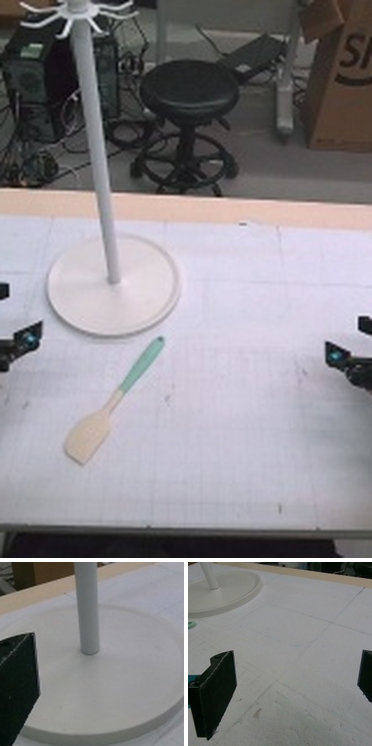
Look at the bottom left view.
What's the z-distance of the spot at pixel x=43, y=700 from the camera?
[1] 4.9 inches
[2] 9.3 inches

[2]

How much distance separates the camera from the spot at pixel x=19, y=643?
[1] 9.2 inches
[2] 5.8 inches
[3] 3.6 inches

[3]

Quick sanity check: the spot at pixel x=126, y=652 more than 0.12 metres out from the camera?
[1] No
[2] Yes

[2]

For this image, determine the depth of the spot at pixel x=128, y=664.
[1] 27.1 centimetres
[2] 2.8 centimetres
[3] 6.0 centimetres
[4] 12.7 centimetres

[1]

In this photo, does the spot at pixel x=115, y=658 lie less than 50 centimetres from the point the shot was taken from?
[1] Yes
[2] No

[1]

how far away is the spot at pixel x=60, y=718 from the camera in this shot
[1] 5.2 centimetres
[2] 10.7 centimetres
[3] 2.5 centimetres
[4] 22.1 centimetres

[4]

